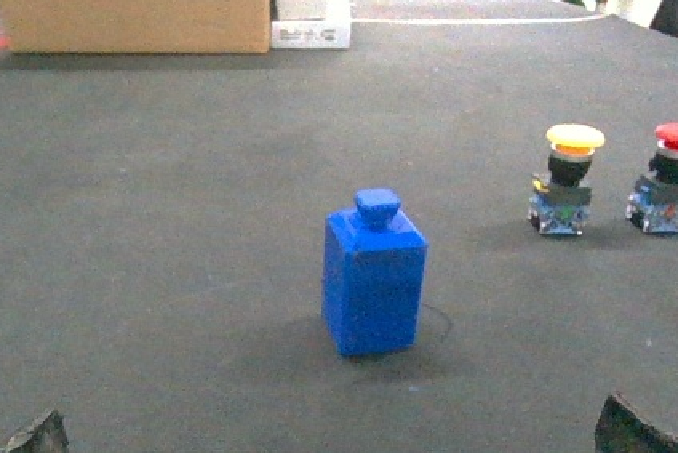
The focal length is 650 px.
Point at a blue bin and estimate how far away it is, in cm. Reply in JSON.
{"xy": [374, 250], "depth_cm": 34.1}
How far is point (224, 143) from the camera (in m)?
0.71
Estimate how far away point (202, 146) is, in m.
0.70
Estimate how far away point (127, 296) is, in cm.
43.8
